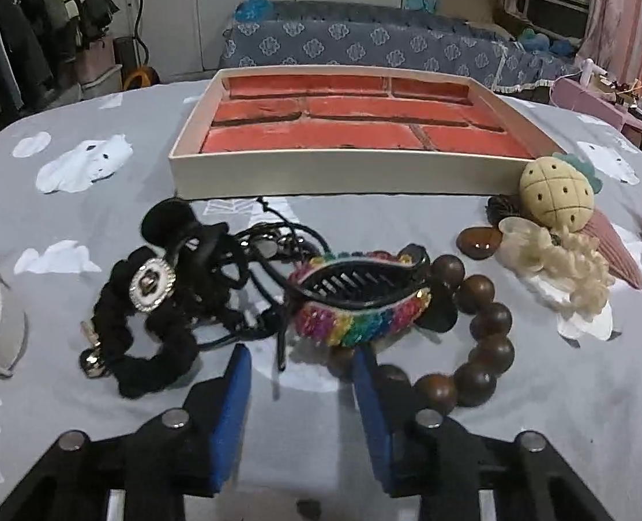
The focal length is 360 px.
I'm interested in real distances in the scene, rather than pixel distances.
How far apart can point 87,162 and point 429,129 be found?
0.333 metres

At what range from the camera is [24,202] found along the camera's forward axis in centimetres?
22.6

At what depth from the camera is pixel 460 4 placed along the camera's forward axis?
268.4cm

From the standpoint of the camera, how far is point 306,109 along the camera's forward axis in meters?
0.352

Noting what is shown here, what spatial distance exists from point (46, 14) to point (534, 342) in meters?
2.243

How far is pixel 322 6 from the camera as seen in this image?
8.308 ft

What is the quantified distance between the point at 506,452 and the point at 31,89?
199.0 centimetres

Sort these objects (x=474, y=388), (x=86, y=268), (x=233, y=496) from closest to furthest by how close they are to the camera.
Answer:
(x=233, y=496) < (x=474, y=388) < (x=86, y=268)

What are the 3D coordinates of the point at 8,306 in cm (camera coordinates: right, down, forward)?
(-16.6, 2.5, 13.4)

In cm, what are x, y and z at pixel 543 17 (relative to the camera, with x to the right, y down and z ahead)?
(207.4, -219.5, 218.7)

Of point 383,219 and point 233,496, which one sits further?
point 383,219

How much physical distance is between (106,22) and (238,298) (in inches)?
101.98

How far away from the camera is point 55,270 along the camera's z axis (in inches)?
6.91

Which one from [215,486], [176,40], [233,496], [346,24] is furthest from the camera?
[176,40]

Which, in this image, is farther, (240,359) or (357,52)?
(357,52)

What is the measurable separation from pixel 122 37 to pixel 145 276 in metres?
3.561

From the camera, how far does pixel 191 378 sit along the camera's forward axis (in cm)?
13.9

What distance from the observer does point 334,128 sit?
0.318 meters

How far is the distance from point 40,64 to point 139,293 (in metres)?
1.855

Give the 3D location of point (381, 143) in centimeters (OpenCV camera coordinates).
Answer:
(5.4, -10.2, 29.8)

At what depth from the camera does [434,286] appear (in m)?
0.149

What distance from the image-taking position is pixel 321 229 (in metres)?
0.213

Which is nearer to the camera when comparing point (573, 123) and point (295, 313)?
point (295, 313)
